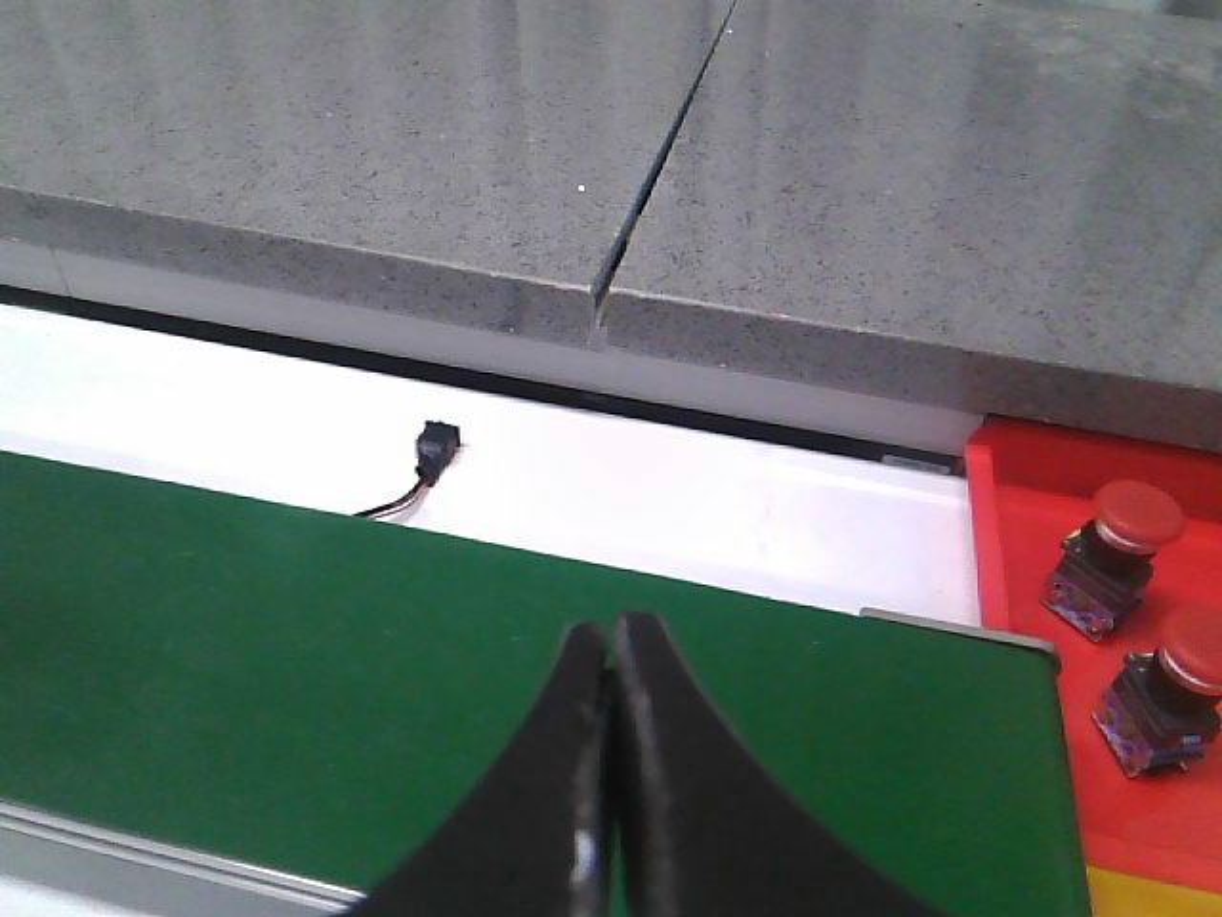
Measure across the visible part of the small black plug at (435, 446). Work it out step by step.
True size ~ 3.6 cm
Edges: (420, 478), (447, 424)
Apparent size = sqrt((447 - 420)**2 + (478 - 424)**2) = 60 px
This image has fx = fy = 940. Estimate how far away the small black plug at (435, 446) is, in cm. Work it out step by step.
Depth = focal length * true size / apparent size = 940 * 3.6 / 60 = 56.4 cm
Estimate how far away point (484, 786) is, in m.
0.077
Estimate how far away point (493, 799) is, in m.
0.075
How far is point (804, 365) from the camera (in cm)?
51.2
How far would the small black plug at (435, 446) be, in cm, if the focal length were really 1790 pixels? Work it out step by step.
Depth = focal length * true size / apparent size = 1790 * 3.6 / 60 = 107.4 cm
